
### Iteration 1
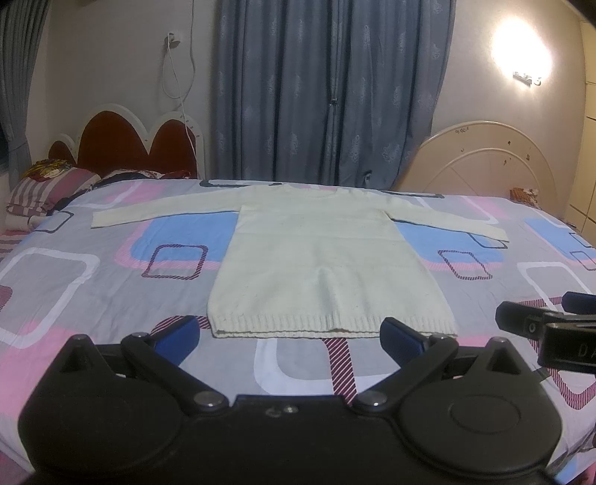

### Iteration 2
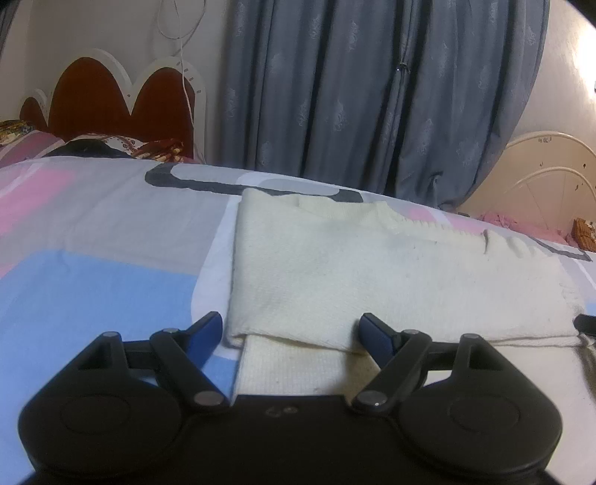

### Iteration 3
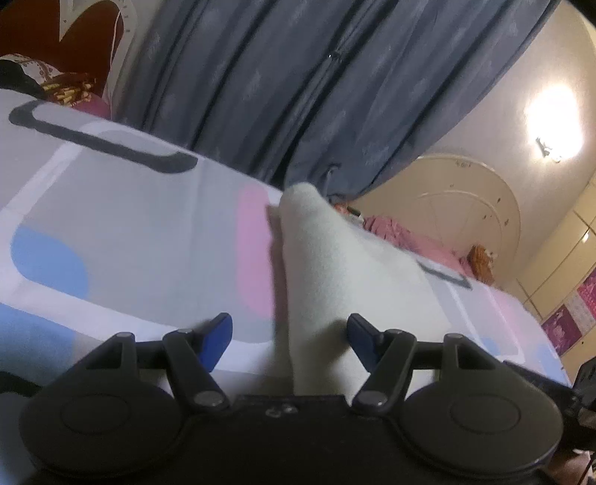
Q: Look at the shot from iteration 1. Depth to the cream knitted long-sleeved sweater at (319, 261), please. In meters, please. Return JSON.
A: {"value_m": 0.463}
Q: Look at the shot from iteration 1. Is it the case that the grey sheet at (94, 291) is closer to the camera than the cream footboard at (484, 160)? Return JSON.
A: {"value": true}
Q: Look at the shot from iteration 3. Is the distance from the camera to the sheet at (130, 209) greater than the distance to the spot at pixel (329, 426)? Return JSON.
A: {"value": true}
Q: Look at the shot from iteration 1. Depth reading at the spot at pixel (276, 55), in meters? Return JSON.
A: {"value_m": 1.209}
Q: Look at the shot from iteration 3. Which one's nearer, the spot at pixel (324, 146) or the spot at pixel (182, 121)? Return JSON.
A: {"value": "spot at pixel (182, 121)"}
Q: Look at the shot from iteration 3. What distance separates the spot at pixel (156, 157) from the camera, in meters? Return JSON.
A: {"value_m": 0.231}
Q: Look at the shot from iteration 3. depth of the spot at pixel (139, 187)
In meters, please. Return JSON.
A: {"value_m": 0.191}
